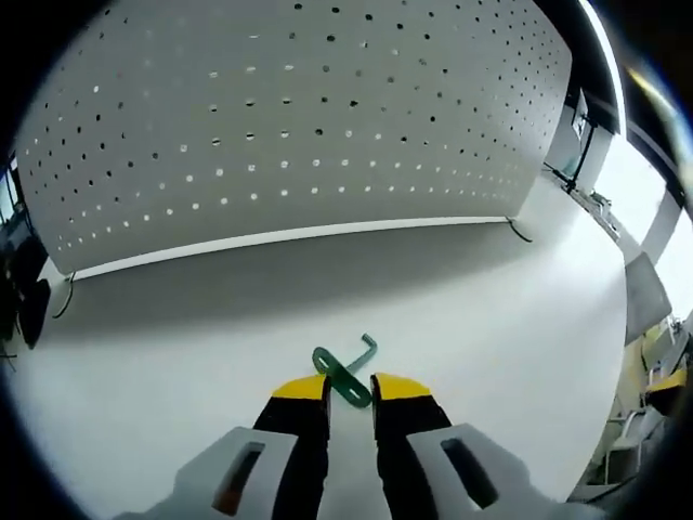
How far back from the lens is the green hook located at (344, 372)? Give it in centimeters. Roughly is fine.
12 cm.
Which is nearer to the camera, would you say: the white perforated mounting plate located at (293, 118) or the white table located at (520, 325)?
The white perforated mounting plate.
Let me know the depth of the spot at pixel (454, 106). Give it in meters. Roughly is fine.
0.16 m.
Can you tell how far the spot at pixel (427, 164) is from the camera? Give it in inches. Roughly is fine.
8 in.
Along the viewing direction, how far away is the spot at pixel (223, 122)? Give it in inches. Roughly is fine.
5 in.
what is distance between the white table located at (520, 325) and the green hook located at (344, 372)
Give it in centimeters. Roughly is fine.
18 cm.
